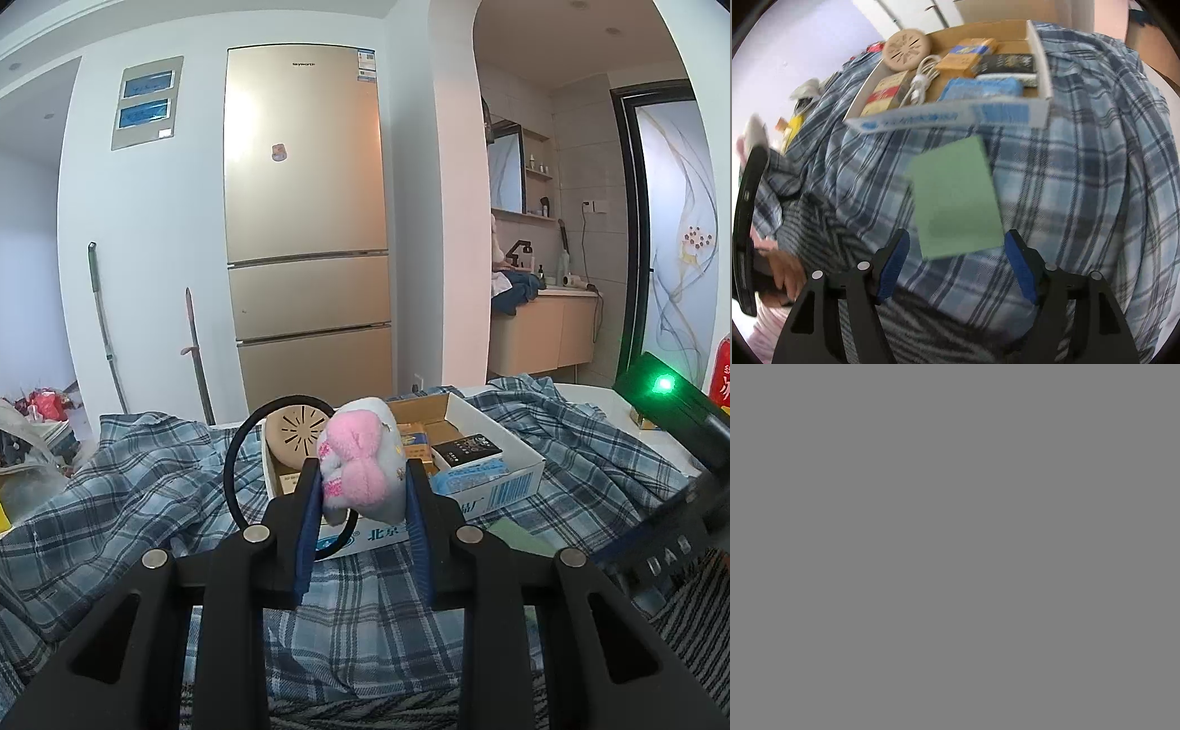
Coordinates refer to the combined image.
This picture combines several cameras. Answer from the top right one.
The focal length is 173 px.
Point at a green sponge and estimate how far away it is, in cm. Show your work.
Position in the image: (956, 196)
Edges: (941, 146), (963, 254)
Span in the image = sqrt((963 - 941)^2 + (254 - 146)^2) = 110 px
Physical span ≈ 9.4 cm
Depth = focal length * physical span / span in the image = 173 * 9.4 / 110 = 14.8 cm
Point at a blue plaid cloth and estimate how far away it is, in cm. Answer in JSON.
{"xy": [1082, 182], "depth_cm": 11.0}
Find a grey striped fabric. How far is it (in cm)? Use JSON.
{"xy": [816, 224], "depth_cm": 16.9}
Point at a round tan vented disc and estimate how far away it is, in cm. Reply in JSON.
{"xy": [907, 52], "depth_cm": 20.6}
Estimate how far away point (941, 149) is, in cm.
15.1
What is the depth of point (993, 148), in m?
0.146
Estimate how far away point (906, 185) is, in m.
0.167
